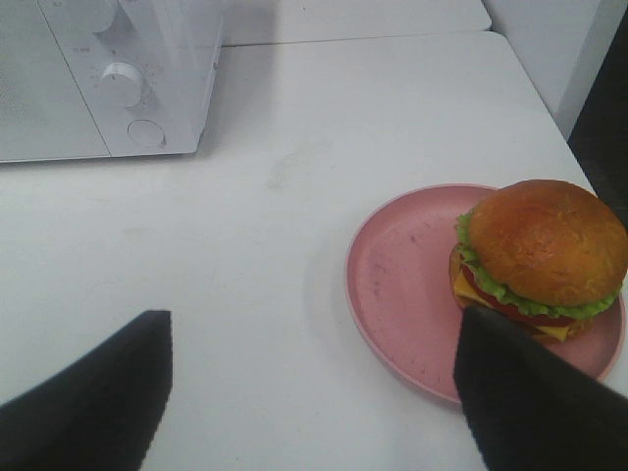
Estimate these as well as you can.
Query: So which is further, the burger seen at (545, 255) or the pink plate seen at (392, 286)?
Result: pink plate
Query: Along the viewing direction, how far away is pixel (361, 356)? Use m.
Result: 0.382
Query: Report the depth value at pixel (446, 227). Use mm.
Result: 448
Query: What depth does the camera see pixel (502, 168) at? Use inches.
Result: 20.3
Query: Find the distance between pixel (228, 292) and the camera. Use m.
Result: 0.427
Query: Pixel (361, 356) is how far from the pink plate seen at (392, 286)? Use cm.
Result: 6.8
